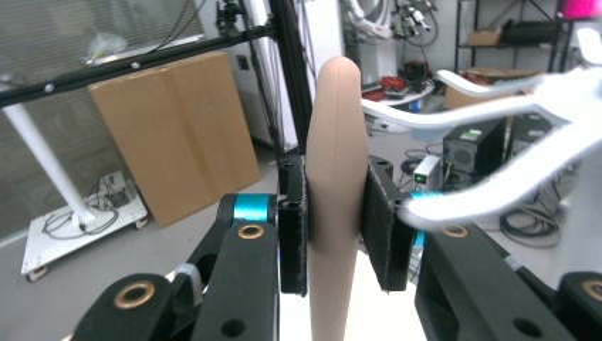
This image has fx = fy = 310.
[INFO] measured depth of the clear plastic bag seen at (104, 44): 178.5cm
